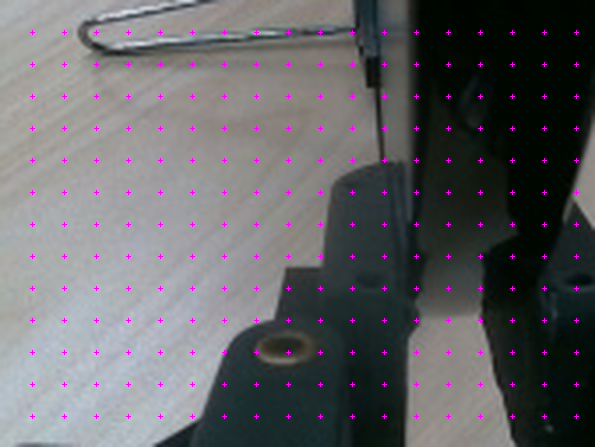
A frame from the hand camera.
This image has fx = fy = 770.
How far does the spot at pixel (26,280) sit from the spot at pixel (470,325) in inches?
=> It comes to 4.0 in.
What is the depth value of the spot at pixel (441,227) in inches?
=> Somewhere near 2.8 in.
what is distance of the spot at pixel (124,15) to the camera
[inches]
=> Around 8.0 in.
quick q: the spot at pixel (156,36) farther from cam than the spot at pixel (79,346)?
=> yes
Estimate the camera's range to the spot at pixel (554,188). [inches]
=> It's 2.6 in away.
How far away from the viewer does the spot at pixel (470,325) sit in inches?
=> It's about 7.1 in away.
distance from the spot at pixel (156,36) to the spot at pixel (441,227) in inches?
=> The distance is about 5.9 in.
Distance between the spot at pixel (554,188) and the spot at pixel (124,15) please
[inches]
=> Straight line: 6.4 in.
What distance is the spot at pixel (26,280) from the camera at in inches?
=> The depth is 6.9 in.
